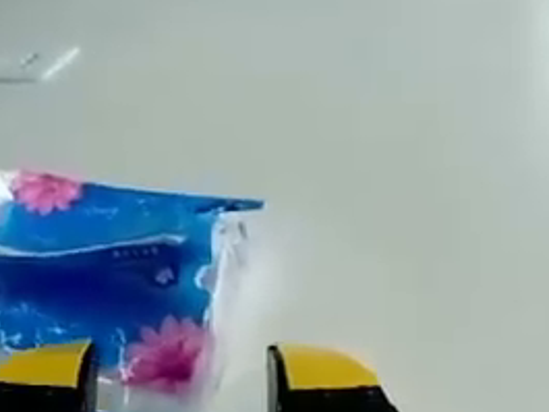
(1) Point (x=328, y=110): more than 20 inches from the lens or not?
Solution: no
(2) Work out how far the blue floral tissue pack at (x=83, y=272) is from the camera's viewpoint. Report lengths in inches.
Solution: 5.6 inches
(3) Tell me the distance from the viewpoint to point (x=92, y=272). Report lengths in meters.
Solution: 0.143 meters
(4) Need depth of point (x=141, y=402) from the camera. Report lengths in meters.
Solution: 0.129 meters
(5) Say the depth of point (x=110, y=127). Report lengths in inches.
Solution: 9.9 inches
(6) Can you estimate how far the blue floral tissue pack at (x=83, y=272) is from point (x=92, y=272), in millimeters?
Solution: 3 millimeters
